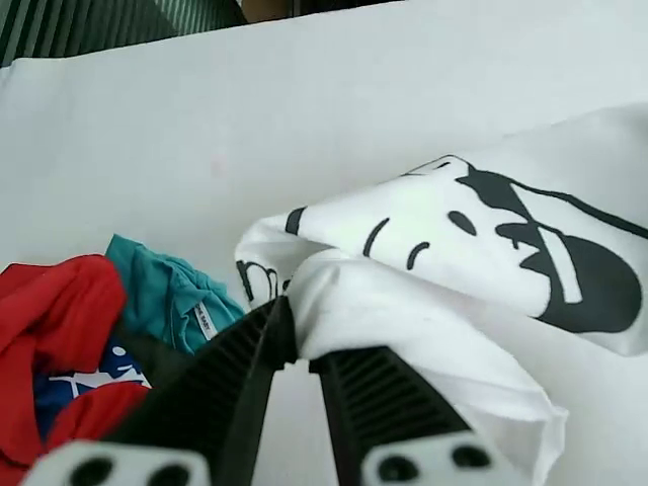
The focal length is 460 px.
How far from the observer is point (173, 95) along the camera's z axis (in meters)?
0.44

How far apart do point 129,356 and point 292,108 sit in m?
0.24

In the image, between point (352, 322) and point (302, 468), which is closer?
point (352, 322)

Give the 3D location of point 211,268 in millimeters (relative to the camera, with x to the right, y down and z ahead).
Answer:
(-85, 26, 380)

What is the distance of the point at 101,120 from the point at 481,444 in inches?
18.18

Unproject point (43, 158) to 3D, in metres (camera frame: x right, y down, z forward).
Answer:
(-0.263, -0.077, 0.449)

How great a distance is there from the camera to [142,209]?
1.345 ft

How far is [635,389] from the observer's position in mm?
301

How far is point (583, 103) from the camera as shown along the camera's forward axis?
35.4 cm

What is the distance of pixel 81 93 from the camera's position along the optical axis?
1.527 ft

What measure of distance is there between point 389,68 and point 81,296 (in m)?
0.30

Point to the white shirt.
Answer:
(485, 243)

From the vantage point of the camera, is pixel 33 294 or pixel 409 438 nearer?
pixel 409 438

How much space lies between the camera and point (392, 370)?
0.10m

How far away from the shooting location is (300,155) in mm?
394

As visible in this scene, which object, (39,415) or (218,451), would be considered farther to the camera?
(39,415)

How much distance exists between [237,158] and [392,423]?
1.131 ft

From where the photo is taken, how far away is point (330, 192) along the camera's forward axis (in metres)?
0.38
